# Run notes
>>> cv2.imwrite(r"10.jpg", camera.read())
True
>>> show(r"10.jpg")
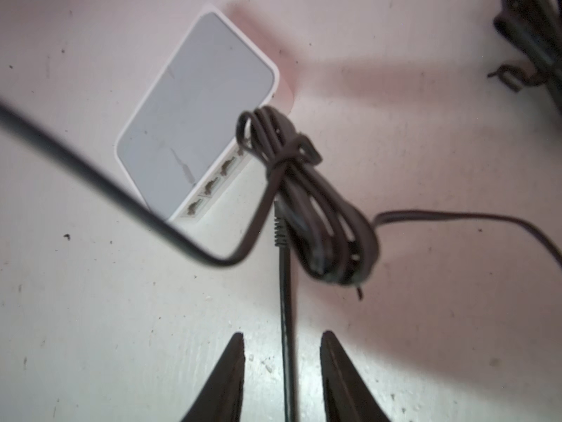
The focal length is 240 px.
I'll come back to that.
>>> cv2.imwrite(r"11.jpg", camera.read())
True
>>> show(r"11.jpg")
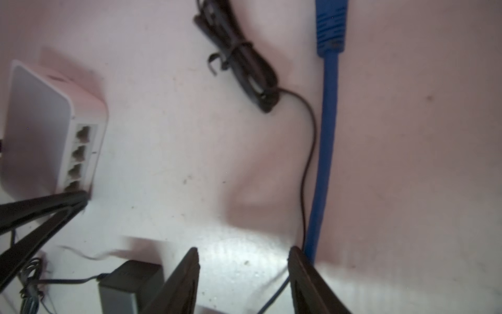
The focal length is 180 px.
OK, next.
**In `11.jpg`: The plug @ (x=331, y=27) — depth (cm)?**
7.9 centimeters

